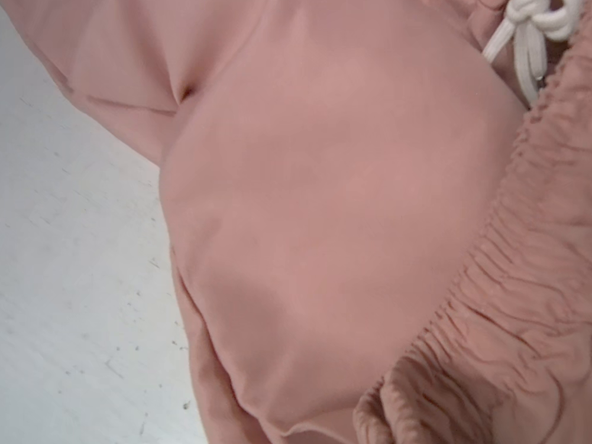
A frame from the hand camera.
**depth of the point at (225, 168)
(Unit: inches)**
approximately 6.4 inches

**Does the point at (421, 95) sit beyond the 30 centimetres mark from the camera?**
no

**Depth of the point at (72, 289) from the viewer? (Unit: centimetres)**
approximately 21.3 centimetres

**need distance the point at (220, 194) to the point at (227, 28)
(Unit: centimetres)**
approximately 5.6 centimetres

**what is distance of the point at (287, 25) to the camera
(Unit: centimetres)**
approximately 14.7 centimetres

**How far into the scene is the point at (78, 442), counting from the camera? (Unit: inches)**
approximately 7.1 inches

